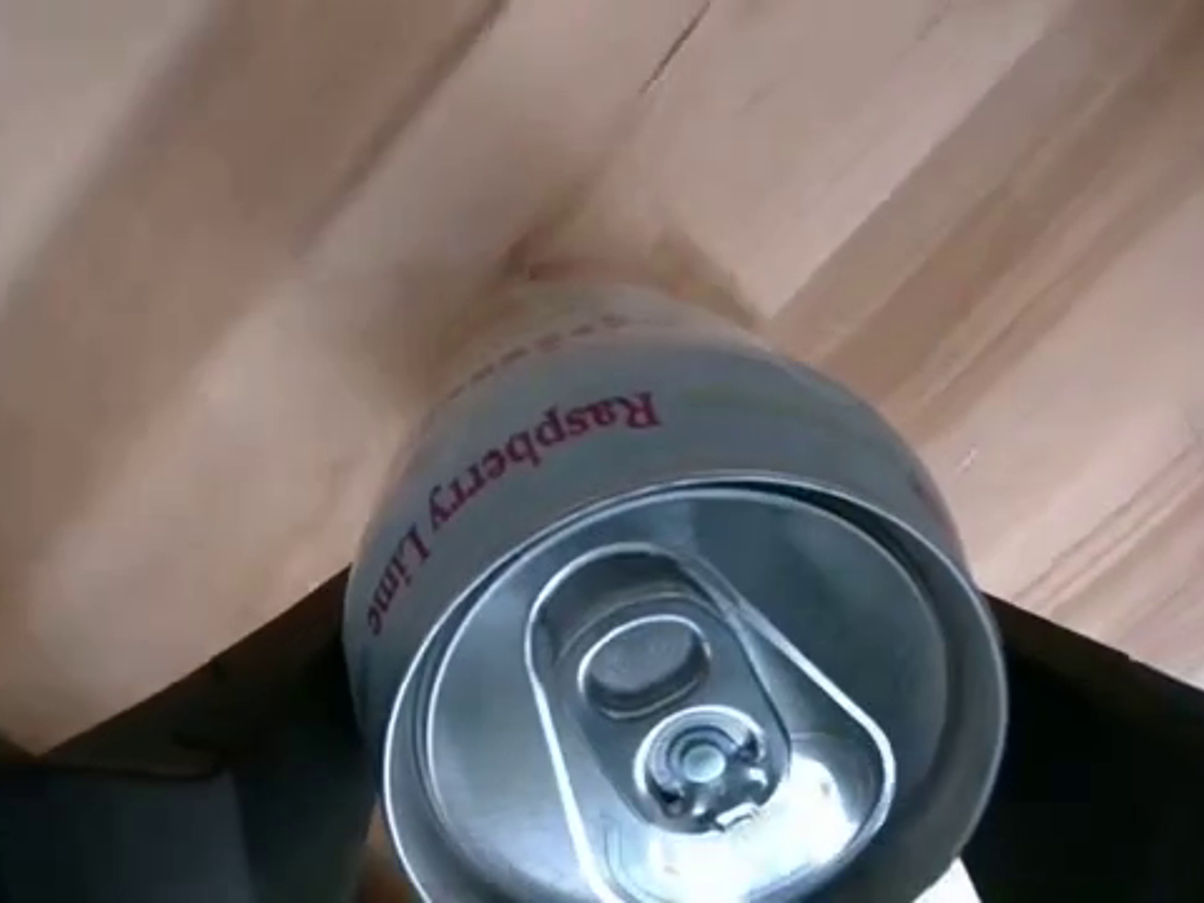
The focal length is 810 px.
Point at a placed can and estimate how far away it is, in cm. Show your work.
Position in the image: (678, 673)
Endpoints: (347, 595), (976, 591)
Apparent size = sqrt((976 - 347)^2 + (595 - 591)^2) = 629 px
Physical size: about 6.2 cm
Distance from the camera = focal length * physical size / apparent size = 810 * 6.2 / 629 = 8.0 cm
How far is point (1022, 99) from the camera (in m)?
0.181
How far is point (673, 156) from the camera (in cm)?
17.6
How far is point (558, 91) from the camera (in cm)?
17.0
